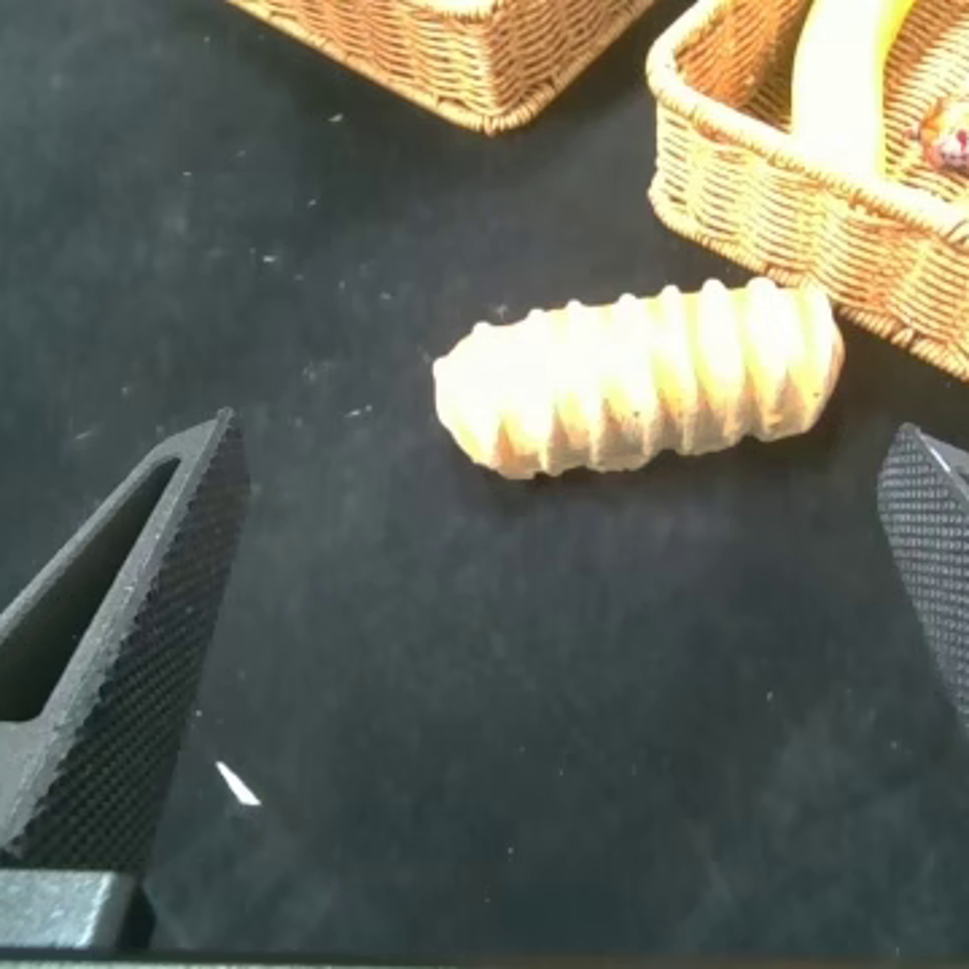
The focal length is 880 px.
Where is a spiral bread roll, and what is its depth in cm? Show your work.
Location: (585, 388)
Opposite edges: (437, 409), (842, 351)
Apparent span = √((842 − 437)² + (409 − 351)²) = 409 px
Real span ≈ 14.0 cm
Depth = focal length × real span / apparent span = 880 × 14.0 / 409 = 30.1 cm
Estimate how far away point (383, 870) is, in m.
0.28
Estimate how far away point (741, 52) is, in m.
0.35
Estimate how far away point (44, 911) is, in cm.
6.2
